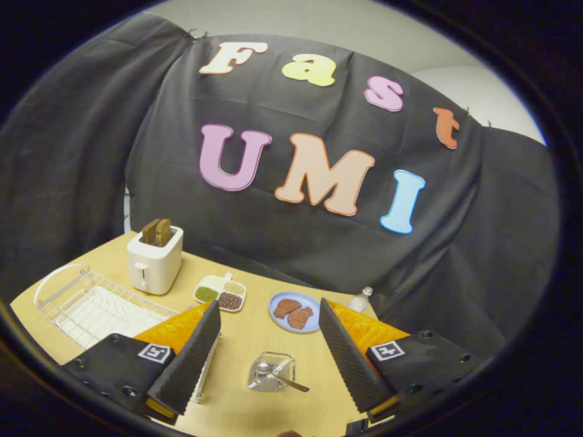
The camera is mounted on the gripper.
How far does the camera sit from the surface at x=231, y=137? [m] A rough figure will do.
=> 0.77 m
Estimate the distance from the camera to the surface at x=306, y=190. [m] A rough figure will do.
=> 0.83 m
What depth would a depth sensor at the camera report for the surface at x=139, y=122? [m] A rough figure will do.
=> 0.68 m
What depth does the camera see the surface at x=328, y=161 at? [m] A rough figure will do.
=> 0.80 m
Say how far the surface at x=328, y=161 is from the surface at x=266, y=125. [m] A rough figure will do.
=> 0.31 m
From the surface at x=139, y=122, how far is the surface at x=215, y=179? [m] A rough figure will do.
=> 0.60 m
depth of the surface at x=371, y=168
[m] A rough figure will do.
=> 0.80 m
